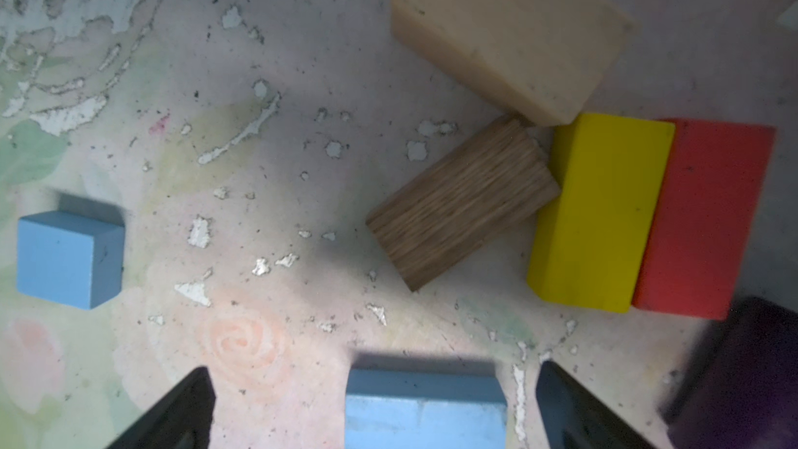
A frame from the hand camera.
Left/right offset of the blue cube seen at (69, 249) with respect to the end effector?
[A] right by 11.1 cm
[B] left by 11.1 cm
[B]
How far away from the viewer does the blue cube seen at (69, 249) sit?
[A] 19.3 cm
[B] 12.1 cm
[B]
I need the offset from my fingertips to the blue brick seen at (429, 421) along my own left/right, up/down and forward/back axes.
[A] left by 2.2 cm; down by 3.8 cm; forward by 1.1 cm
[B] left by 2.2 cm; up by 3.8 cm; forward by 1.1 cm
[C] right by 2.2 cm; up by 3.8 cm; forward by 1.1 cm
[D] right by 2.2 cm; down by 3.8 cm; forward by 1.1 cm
[D]
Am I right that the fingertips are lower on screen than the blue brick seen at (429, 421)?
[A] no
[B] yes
[A]
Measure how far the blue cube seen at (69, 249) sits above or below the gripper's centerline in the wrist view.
Up by 1.6 cm
